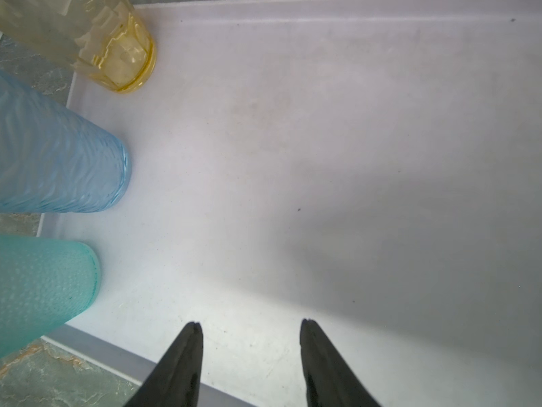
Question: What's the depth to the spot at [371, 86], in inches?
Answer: Close to 6.2 inches.

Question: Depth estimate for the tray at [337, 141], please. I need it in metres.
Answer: Around 0.159 metres.

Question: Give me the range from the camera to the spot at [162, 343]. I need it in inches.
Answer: Looks like 6.5 inches.

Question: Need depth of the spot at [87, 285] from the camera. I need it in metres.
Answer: I'd estimate 0.164 metres.

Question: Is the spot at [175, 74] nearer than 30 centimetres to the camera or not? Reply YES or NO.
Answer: YES.

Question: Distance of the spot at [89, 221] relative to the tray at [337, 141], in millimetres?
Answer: Best guess: 211 millimetres.

